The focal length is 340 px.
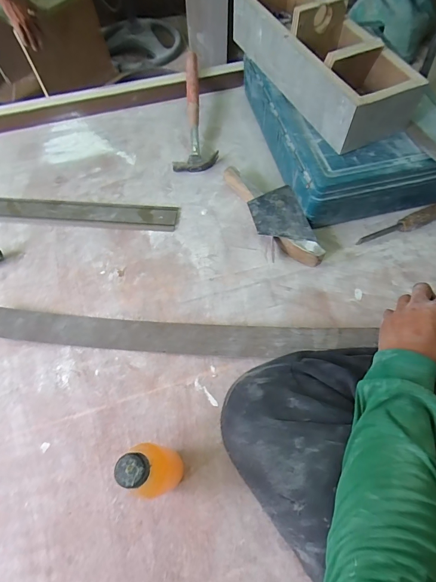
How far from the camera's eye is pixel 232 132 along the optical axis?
783mm

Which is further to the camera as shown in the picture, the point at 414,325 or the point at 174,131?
the point at 174,131

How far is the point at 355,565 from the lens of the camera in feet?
0.896

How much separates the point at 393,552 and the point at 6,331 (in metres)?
0.594

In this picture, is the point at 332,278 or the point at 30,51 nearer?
the point at 332,278

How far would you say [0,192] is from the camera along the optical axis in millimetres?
735

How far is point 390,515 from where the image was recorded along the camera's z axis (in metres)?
0.291

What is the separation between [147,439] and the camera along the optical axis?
0.496 metres

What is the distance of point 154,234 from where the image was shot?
0.662m

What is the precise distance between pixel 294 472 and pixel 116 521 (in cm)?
26.3

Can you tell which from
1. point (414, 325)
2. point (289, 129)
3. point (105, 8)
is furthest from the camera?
point (105, 8)

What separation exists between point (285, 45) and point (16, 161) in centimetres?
63.0

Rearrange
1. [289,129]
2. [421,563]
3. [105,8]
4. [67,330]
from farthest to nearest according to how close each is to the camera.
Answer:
[105,8]
[289,129]
[67,330]
[421,563]

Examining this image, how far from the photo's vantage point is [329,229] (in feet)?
2.149

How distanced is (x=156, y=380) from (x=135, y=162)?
50.0 centimetres

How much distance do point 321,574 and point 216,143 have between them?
0.771m

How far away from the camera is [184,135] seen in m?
0.798

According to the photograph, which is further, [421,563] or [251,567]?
[251,567]

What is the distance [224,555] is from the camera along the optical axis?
16.96 inches

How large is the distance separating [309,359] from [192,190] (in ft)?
1.467

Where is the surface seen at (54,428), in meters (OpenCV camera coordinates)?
(-0.246, 0.206, 0.506)

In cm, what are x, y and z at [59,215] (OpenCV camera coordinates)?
(-32.4, -15.4, 68.7)

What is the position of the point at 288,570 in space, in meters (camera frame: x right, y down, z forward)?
(0.088, 0.349, 0.420)
